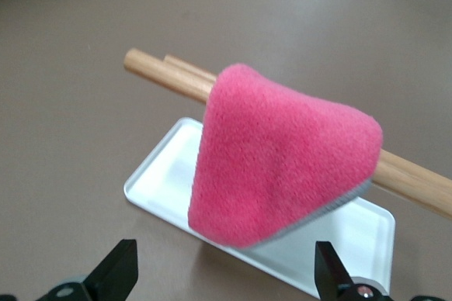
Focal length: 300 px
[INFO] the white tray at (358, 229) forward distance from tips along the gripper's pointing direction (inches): 4.6
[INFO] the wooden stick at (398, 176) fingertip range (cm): 10.0
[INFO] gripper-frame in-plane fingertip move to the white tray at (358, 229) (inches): right 4.6, then down 1.5
